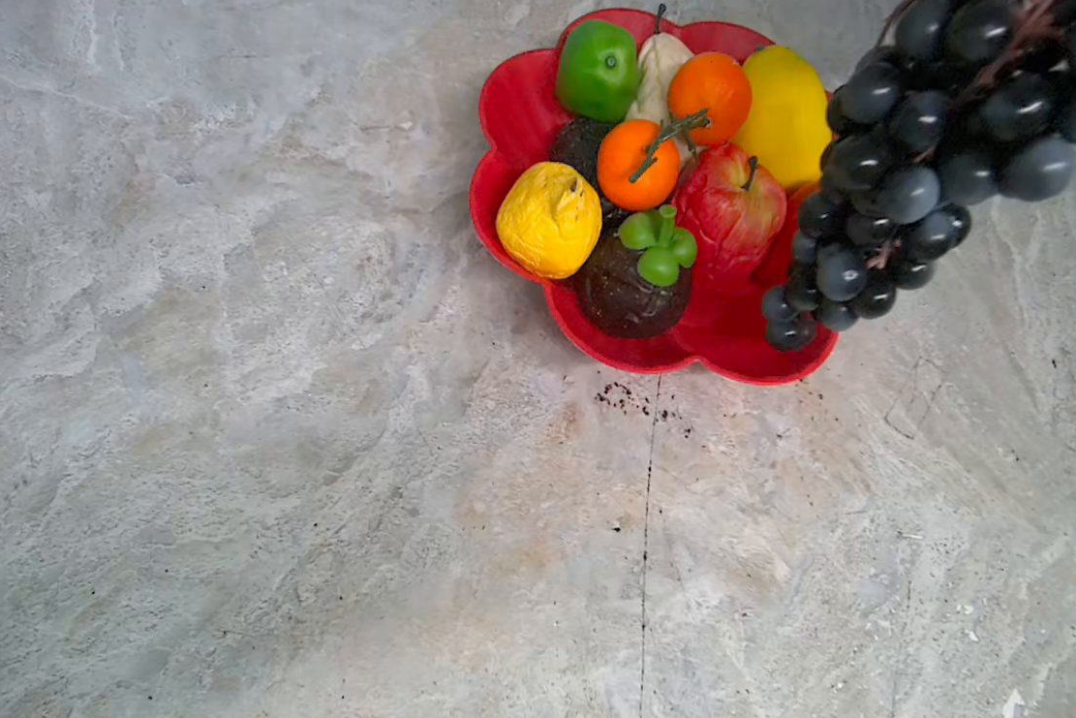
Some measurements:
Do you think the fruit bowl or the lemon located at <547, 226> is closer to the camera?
The lemon sits closer.
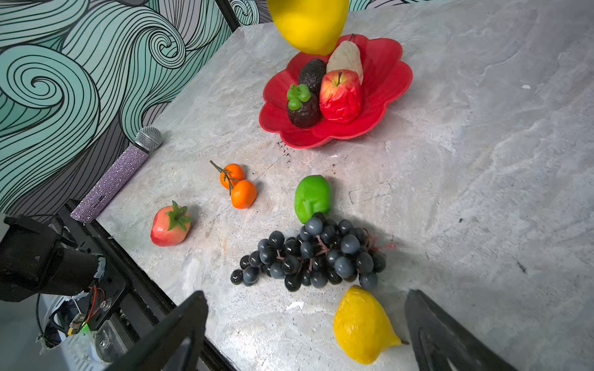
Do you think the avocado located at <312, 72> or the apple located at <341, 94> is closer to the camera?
The apple sits closer.
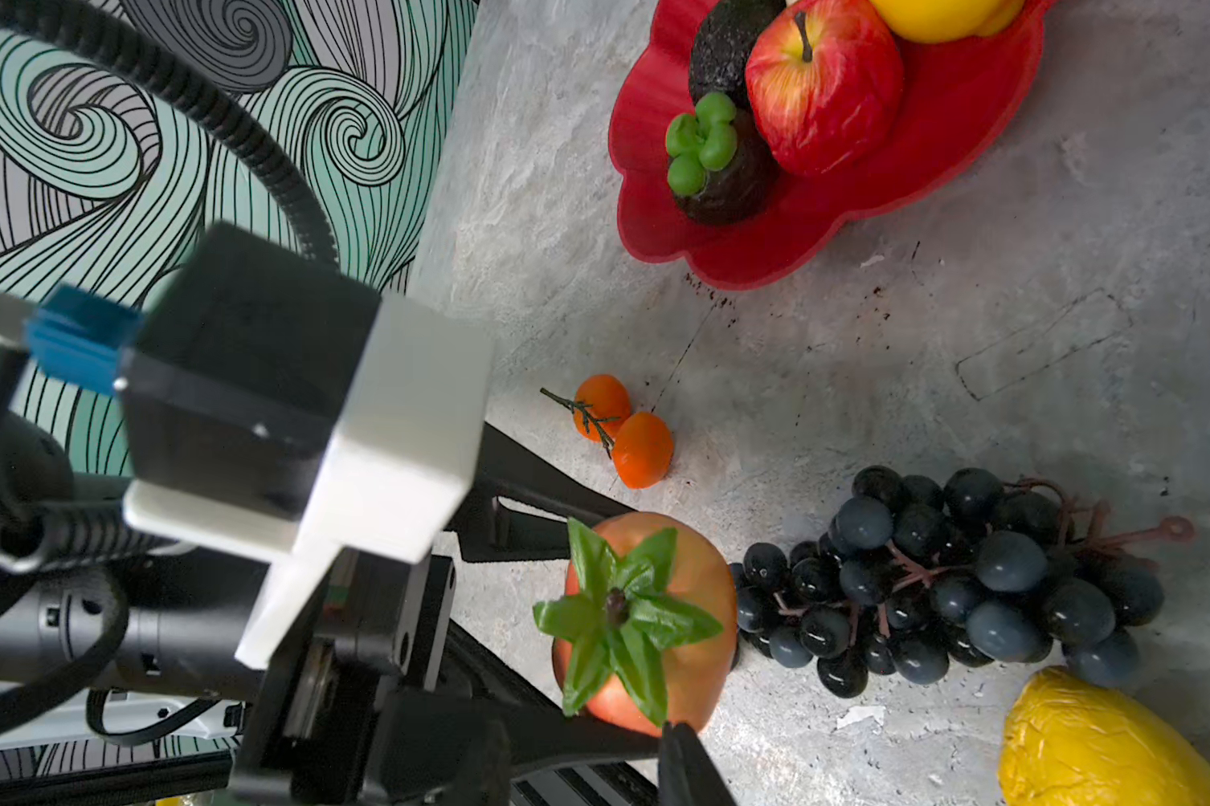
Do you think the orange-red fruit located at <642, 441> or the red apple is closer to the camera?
The red apple sits closer.
